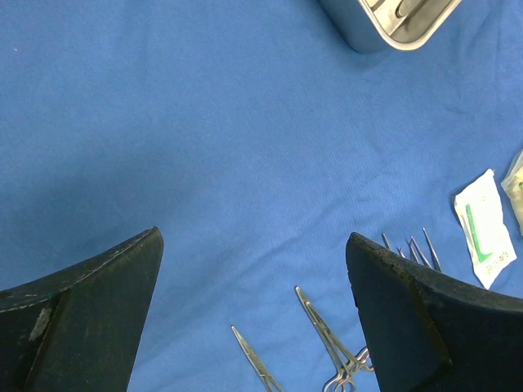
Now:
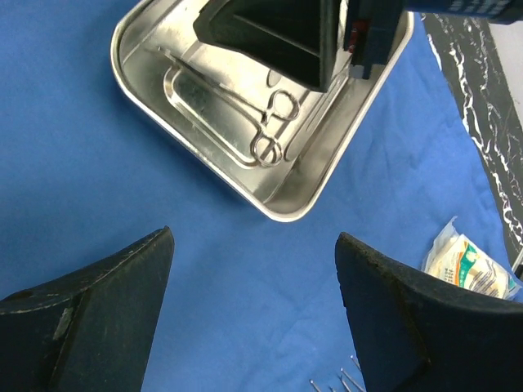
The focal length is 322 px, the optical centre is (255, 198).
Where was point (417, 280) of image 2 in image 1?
on the gripper
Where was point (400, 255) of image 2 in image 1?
[491, 146]
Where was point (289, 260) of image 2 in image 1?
[384, 113]
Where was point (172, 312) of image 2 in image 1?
[278, 125]
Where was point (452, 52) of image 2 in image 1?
out of view
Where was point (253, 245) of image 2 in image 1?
[354, 87]
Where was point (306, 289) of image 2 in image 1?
[394, 147]
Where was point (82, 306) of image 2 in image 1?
on the gripper
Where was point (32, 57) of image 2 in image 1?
out of view
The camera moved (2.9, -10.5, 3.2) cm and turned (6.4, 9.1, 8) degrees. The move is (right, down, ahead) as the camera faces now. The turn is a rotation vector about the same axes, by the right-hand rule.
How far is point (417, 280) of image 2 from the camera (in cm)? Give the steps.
In image 1: it moves with the camera, so can't triangulate
Depth: about 8.8 cm
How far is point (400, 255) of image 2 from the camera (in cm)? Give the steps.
In image 1: (491, 146)
Lens distortion: small
Without the rotation = (491, 146) rotated by (-6.4, -9.1, -8) degrees = (411, 160)
Parallax in y = 160 - 255 = -95 px
Pixels from centre = 160 - 198 = -38 px
Depth = (focal length * move down - pixels from centre * move ahead) / parallax = (322 * (-10.5) - (-38) * 3.2) / (-95) = (-3381 - (-121.6)) / (-95) = -3259.4 / (-95) = 34.3 cm
